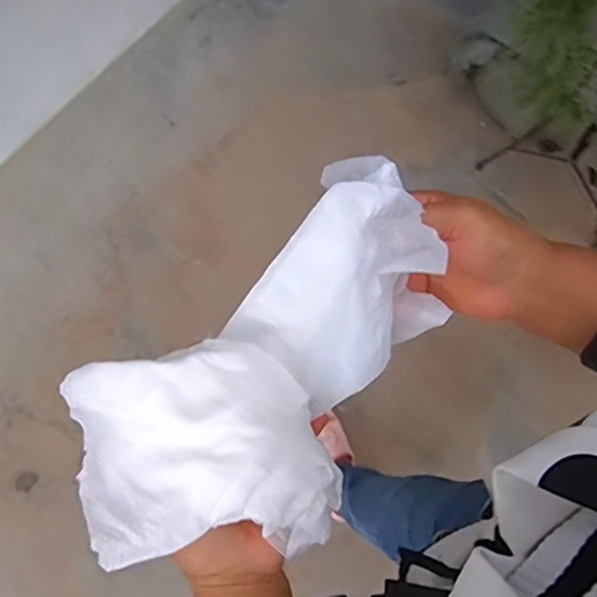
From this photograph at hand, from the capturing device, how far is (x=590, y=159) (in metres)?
1.502

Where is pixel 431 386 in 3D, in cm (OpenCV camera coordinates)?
(30.8, 20.4, 137.9)

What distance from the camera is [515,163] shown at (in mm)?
1609

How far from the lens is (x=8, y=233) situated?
5.182 feet

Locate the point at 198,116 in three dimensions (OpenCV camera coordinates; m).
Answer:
(-0.291, -0.527, 1.724)

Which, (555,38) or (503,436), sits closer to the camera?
(555,38)

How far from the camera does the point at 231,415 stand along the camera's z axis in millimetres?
350

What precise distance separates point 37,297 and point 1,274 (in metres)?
0.113

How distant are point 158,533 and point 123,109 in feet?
5.182

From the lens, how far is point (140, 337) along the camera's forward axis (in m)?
1.481

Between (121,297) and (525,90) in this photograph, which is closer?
(525,90)

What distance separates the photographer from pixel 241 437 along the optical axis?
34.6 cm

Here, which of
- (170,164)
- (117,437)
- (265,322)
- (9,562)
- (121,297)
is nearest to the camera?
(117,437)

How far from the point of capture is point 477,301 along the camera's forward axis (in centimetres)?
39.7

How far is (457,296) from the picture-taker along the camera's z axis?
40.7 cm

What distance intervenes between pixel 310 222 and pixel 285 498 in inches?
6.59

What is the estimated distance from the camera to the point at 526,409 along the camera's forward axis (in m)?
1.357

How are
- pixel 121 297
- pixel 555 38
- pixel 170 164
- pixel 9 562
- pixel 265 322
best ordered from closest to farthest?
pixel 265 322
pixel 555 38
pixel 9 562
pixel 121 297
pixel 170 164

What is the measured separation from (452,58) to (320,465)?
5.322ft

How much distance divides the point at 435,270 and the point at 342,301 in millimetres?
70

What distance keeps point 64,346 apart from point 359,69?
3.687 ft

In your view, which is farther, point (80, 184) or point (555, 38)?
point (80, 184)

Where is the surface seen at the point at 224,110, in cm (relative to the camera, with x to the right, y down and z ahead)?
(-21.8, -55.1, 174.3)
